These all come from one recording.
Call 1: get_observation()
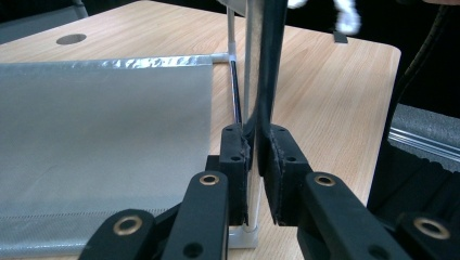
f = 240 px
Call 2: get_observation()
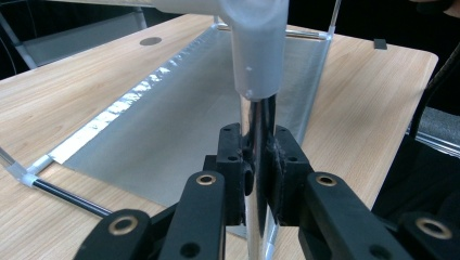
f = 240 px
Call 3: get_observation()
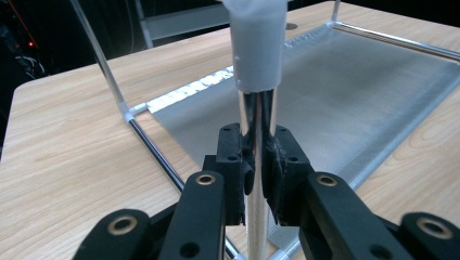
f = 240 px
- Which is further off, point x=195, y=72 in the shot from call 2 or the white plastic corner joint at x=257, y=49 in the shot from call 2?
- Point x=195, y=72 in the shot from call 2.
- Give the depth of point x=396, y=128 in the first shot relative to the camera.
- Roughly 1133 mm.
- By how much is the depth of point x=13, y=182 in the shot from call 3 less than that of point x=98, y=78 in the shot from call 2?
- 169 mm.
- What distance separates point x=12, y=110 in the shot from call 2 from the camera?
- Roughly 356 mm.
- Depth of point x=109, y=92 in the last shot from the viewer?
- Roughly 375 mm.
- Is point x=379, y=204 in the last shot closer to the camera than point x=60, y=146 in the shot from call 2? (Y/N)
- Y.
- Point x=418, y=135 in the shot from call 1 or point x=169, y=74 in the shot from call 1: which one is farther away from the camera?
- Point x=418, y=135 in the shot from call 1.
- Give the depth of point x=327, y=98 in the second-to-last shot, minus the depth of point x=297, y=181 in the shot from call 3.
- 254 mm.
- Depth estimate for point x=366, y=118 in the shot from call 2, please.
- Roughly 295 mm.
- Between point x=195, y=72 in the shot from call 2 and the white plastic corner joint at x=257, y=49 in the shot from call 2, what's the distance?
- Roughly 357 mm.
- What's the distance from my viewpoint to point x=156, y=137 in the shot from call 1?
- Roughly 235 mm.
